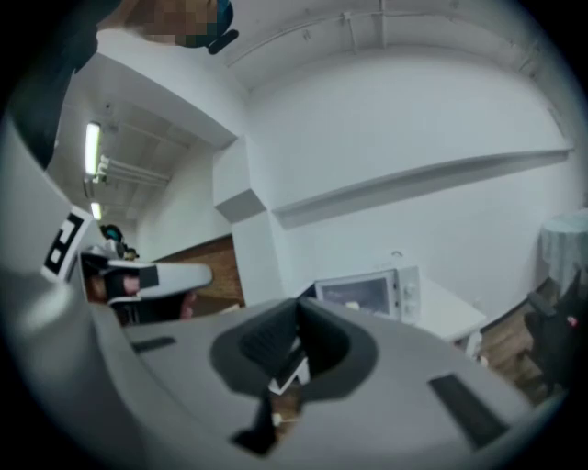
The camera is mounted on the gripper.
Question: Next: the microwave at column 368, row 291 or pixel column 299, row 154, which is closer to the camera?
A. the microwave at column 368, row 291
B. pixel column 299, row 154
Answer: A. the microwave at column 368, row 291

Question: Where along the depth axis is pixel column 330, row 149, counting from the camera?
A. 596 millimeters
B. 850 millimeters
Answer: B. 850 millimeters

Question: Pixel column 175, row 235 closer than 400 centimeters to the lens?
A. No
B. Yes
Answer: B. Yes

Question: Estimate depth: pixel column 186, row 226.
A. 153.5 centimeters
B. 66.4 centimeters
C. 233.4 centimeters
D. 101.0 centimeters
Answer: A. 153.5 centimeters

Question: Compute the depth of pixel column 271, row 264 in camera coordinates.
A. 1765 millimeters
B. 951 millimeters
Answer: B. 951 millimeters

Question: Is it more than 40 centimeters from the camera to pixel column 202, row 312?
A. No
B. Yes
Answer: B. Yes

